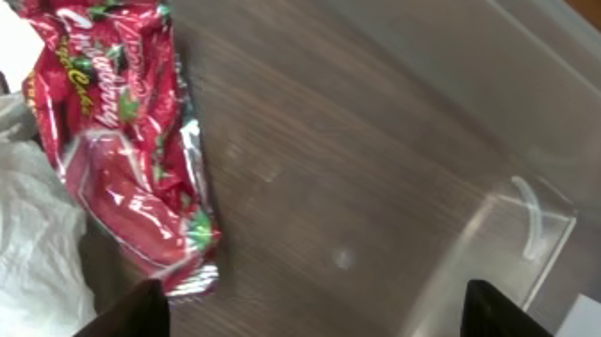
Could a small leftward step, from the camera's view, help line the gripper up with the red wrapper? Yes.
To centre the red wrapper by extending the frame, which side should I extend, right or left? Left.
